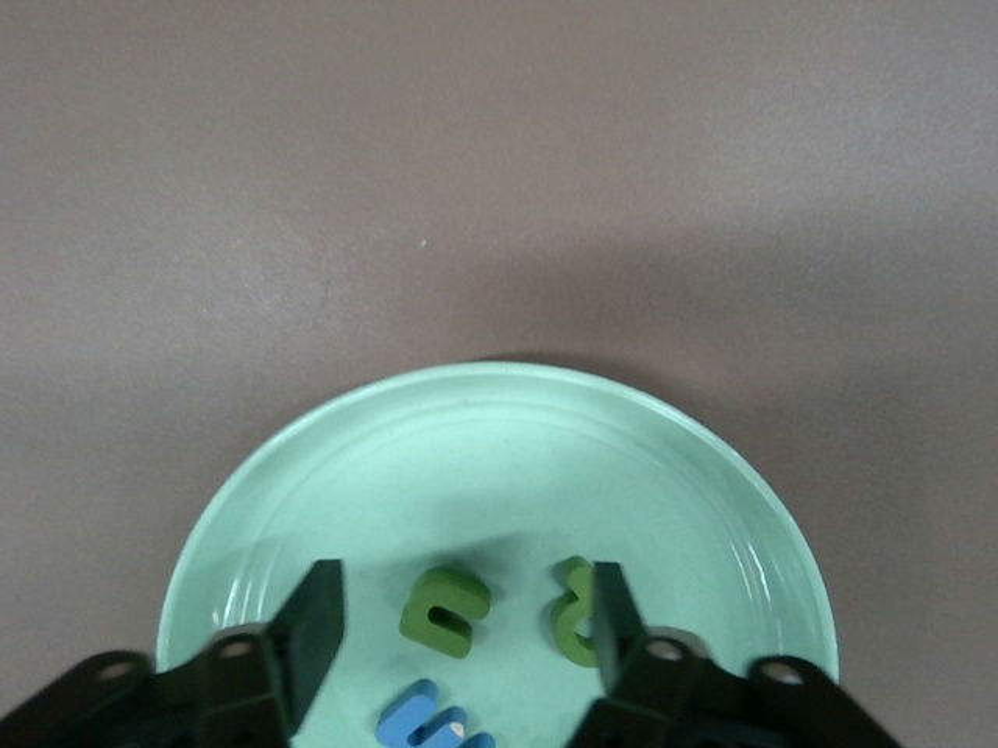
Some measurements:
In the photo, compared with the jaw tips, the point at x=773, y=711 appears lower.
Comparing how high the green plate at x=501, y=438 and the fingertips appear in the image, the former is higher.
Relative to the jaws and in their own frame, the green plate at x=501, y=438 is 0.9 centimeters right, 4.3 centimeters up and 2.4 centimeters forward.
